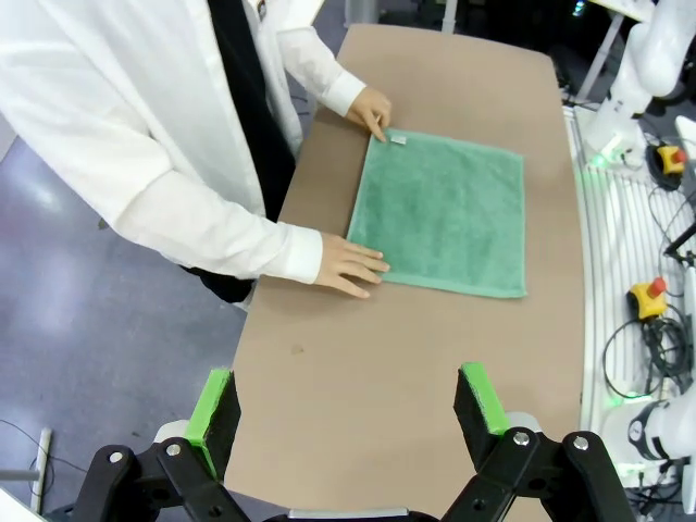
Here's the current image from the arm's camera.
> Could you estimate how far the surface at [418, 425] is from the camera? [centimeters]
58.3
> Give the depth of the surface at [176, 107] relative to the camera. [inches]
17.6
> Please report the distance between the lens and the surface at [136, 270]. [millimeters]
1718
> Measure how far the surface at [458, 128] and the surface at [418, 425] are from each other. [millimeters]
622
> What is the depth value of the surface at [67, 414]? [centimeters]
143.9
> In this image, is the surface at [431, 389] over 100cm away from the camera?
no
